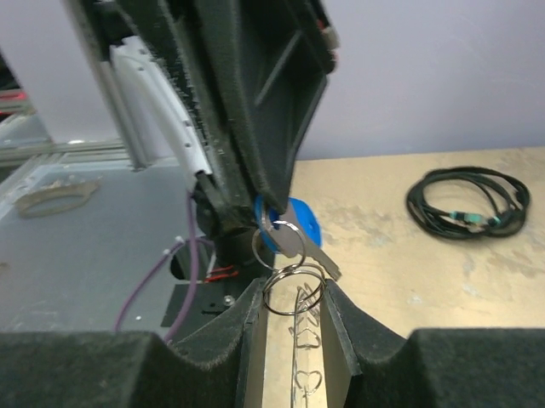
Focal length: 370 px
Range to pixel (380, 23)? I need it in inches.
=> 23.0 in
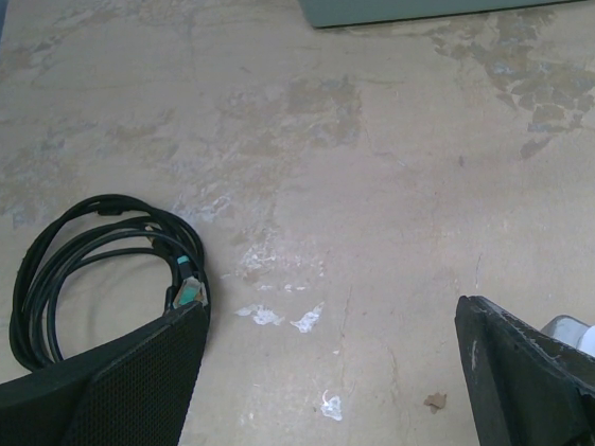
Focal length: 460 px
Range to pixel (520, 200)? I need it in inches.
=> 14.5 in
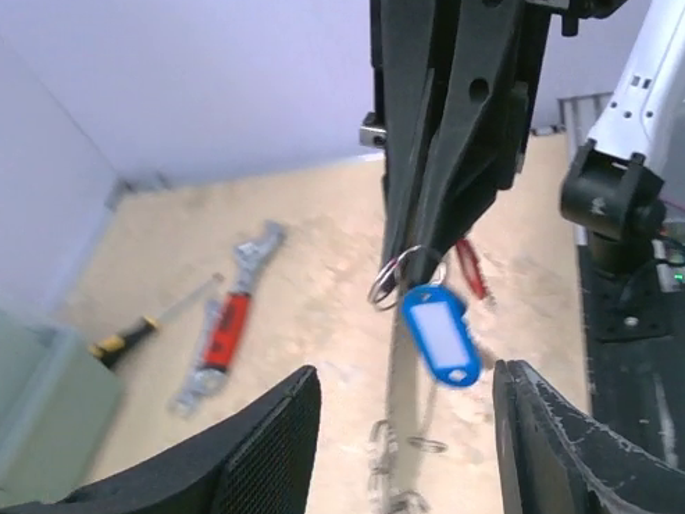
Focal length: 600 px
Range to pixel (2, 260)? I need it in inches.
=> 34.3 in
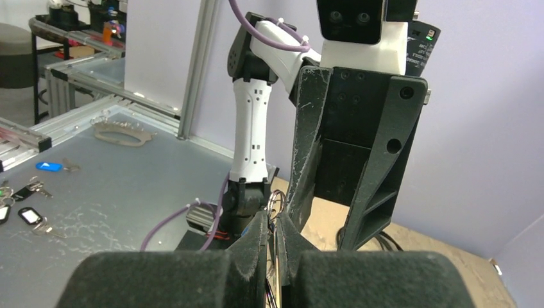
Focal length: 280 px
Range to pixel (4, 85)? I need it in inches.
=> 81.0 in
